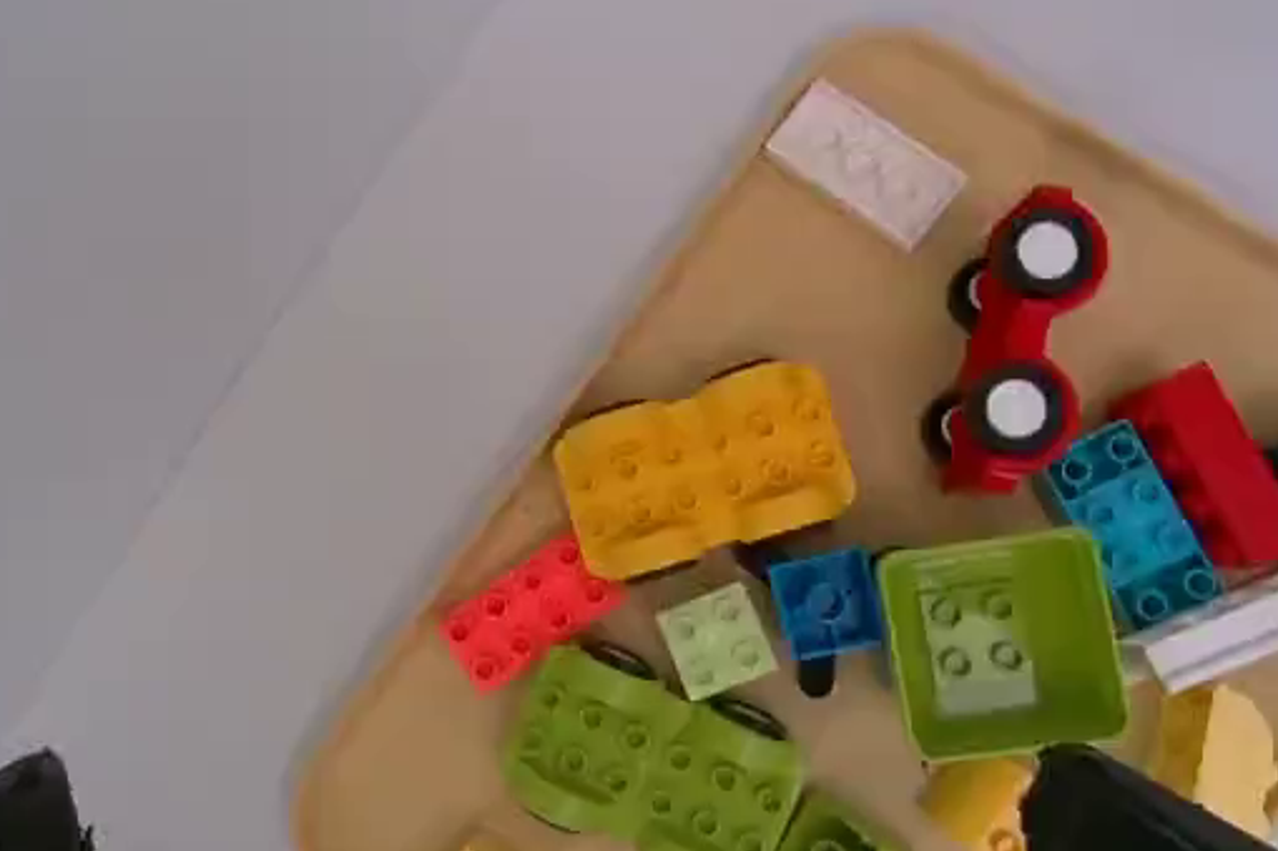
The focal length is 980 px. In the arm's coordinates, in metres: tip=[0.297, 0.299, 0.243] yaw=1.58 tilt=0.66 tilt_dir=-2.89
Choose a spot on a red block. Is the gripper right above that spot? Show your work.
Red block: pixel (1213, 465)
Where the gripper would land: (692, 676)
Offset right in the picture: about 0.168 m
Offset up in the picture: about 0.065 m
Picture right, in the arm's axes = (cos(yaw), sin(yaw)) = (cos(1.58), sin(1.58)) = (-0.009, 1.000)
Picture up, in the arm's axes = (-sin(yaw), cos(yaw)) = (-1.000, -0.009)
Move = offset right * picture right + offset up * picture up = 0.168 * (-0.009, 1.000) + 0.065 * (-1.000, -0.009) = (-0.067, 0.167) m
New position = tip + move = (0.297, 0.299) + (-0.067, 0.167) = (0.230, 0.466) m
Distance to move = sqrt((-0.067)^2 + 0.167^2) = 0.180 m
Lined up (within 0.02 m)? 0.180 >= 0.02, so no
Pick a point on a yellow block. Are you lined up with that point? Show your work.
Yellow block: pixel (666, 483)
Where the gripper would land: (692, 676)
Offset right in the picture: about -0.006 m
Offset up in the picture: about 0.067 m
Picture right, in the arm's axes = (cos(yaw), sin(yaw)) = (cos(1.58), sin(1.58)) = (-0.009, 1.000)
Picture up, in the arm's axes = (-sin(yaw), cos(yaw)) = (-1.000, -0.009)
Move = offset right * picture right + offset up * picture up = -0.006 * (-0.009, 1.000) + 0.067 * (-1.000, -0.009) = (-0.067, -0.007) m
New position = tip + move = (0.297, 0.299) + (-0.067, -0.007) = (0.230, 0.292) m
Distance to move = sqrt((-0.067)^2 + (-0.007)^2) = 0.067 m
Lined up (within 0.02 m)? 0.067 >= 0.02, so no
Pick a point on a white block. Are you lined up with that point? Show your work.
White block: pixel (834, 144)
Where the gripper would land: (692, 676)
Offset right in the picture: about 0.059 m
Offset up in the picture: about 0.193 m
Picture right, in the arm's axes = (cos(yaw), sin(yaw)) = (cos(1.58), sin(1.58)) = (-0.009, 1.000)
Picture up, in the arm's axes = (-sin(yaw), cos(yaw)) = (-1.000, -0.009)
Move = offset right * picture right + offset up * picture up = 0.059 * (-0.009, 1.000) + 0.193 * (-1.000, -0.009) = (-0.194, 0.057) m
New position = tip + move = (0.297, 0.299) + (-0.194, 0.057) = (0.103, 0.356) m
Distance to move = sqrt((-0.194)^2 + 0.057^2) = 0.202 m
Lined up (within 0.02 m)? 0.202 >= 0.02, so no
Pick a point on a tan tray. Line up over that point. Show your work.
Tan tray: pixel (777, 274)
Where the gripper would land: (692, 676)
Offset right in the picture: about 0.036 m
Offset up in the picture: about 0.148 m
Picture right, in the arm's axes = (cos(yaw), sin(yaw)) = (cos(1.58), sin(1.58)) = (-0.009, 1.000)
Picture up, in the arm's axes = (-sin(yaw), cos(yaw)) = (-1.000, -0.009)
Move = offset right * picture right + offset up * picture up = 0.036 * (-0.009, 1.000) + 0.148 * (-1.000, -0.009) = (-0.148, 0.035) m
New position = tip + move = (0.297, 0.299) + (-0.148, 0.035) = (0.149, 0.334) m
Distance to move = sqrt((-0.148)^2 + 0.035^2) = 0.152 m
Lined up before the move (within 0.02 m)? 0.152 >= 0.02, so no
